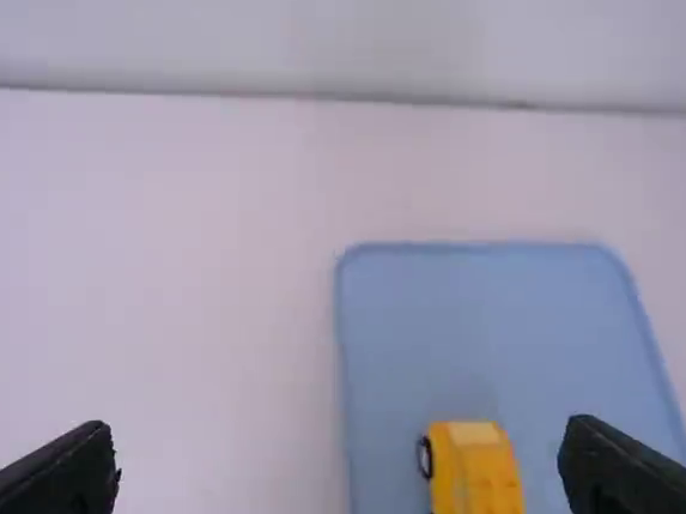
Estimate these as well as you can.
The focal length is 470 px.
Required end-effector translation to the yellow taxi located at (x=485, y=496)? Answer in a sentence.
Answer:
To bring the fingertips to the yellow taxi located at (x=485, y=496), the gripper must move 83 millimetres right, 158 millimetres down and 113 millimetres forward.
The blue tray located at (x=467, y=327) within 800 millimetres of the fingers' ends?
Answer:
yes
